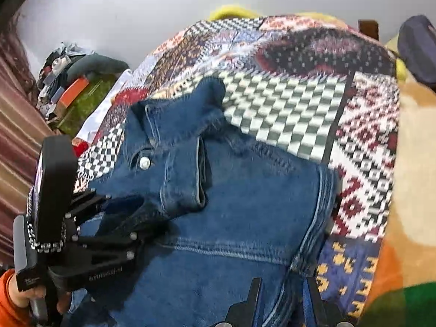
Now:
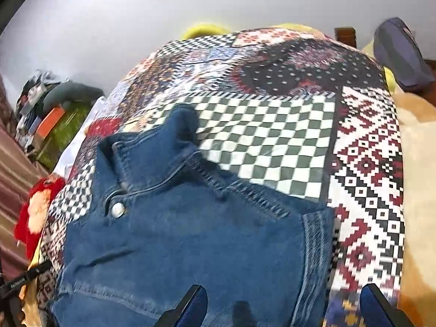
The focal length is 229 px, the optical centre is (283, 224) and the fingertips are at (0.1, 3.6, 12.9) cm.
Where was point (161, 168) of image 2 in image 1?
[188, 128]
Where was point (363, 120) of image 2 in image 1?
[367, 100]
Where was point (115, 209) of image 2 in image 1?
[142, 162]
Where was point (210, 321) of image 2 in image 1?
[229, 246]
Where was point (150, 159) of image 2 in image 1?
[178, 121]
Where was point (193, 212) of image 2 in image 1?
[213, 165]
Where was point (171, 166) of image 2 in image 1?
[197, 127]
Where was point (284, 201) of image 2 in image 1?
[292, 159]
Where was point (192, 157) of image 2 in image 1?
[216, 120]
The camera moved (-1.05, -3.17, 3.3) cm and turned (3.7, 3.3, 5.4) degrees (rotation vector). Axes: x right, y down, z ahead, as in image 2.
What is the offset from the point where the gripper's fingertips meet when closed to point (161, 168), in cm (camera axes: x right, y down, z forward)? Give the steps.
Match in image 1: (188, 128)
Lens distortion: too large to triangulate
Estimated depth ≈ 22.0 cm
Right of the camera ≈ -13.3 cm
Down from the camera ≈ -6.2 cm
From the fingertips = (right, down, depth) - fingertips = (-13.3, -6.2, 22.0) - (0.1, 3.6, 12.9) = (-13.4, -9.8, 9.1) cm
Between the fingers? no
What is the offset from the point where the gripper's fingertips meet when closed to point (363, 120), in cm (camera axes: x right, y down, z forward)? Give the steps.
Match in image 1: (367, 100)
Lens distortion: too large to triangulate
Estimated depth ≈ 21.9 cm
Right of the camera ≈ 8.7 cm
Down from the camera ≈ -11.3 cm
From the fingertips = (right, down, depth) - fingertips = (8.7, -11.3, 21.9) - (0.1, 3.6, 12.9) = (8.6, -14.9, 9.0) cm
Between the fingers? no
